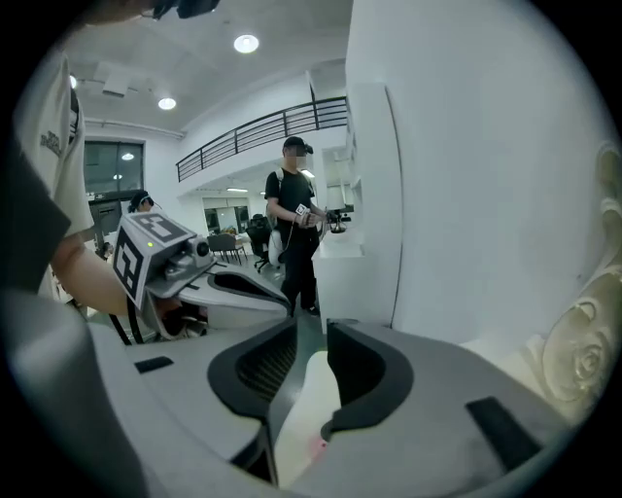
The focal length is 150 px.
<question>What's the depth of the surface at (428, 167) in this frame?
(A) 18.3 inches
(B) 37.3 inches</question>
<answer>(A) 18.3 inches</answer>
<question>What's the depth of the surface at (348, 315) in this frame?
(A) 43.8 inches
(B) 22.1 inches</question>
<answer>(A) 43.8 inches</answer>
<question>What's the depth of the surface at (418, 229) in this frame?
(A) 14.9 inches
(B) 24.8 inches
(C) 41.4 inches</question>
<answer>(B) 24.8 inches</answer>
